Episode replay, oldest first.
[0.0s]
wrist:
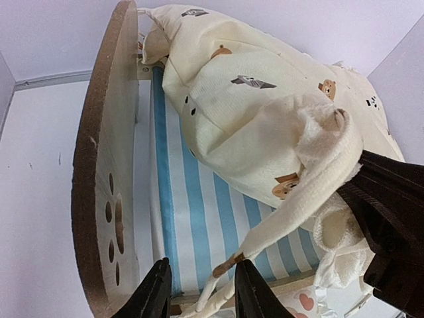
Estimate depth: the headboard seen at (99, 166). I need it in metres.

0.108 m

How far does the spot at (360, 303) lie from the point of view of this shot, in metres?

0.330 m

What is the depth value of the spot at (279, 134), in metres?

0.099 m

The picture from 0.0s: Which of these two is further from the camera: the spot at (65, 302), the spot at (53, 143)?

the spot at (53, 143)

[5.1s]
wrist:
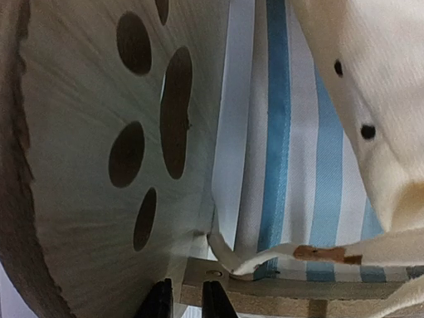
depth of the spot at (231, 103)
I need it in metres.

0.267 m

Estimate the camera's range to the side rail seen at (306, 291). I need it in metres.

0.146 m

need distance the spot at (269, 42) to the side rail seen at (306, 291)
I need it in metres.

0.163 m

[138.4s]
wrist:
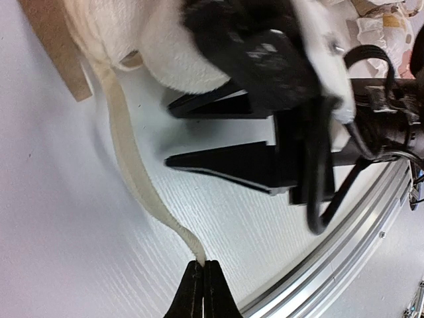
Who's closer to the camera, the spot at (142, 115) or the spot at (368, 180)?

the spot at (142, 115)

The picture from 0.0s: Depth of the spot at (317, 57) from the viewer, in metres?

0.565 m

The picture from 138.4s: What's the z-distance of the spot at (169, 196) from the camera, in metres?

0.171 m

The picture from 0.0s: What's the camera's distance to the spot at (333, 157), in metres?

0.071 m

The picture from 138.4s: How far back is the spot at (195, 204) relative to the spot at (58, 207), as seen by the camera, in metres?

0.038 m

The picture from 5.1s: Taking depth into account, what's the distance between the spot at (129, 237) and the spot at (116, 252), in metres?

0.007 m

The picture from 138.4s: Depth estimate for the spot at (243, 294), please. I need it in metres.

0.189 m

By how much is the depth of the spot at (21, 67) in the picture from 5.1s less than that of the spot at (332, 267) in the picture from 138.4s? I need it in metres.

0.194 m

